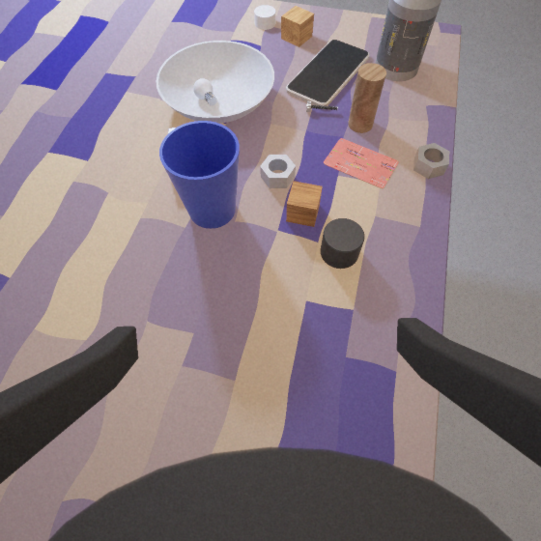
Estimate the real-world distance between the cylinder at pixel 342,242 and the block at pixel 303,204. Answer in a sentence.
The 3D distance between the cylinder at pixel 342,242 and the block at pixel 303,204 comes to 7cm.
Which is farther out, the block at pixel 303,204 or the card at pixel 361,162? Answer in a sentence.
Seen from the camera, of the block at pixel 303,204 and the card at pixel 361,162 the further one is the card.
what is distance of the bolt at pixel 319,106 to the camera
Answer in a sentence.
From where the picture was taken, the bolt at pixel 319,106 is about 59cm away.
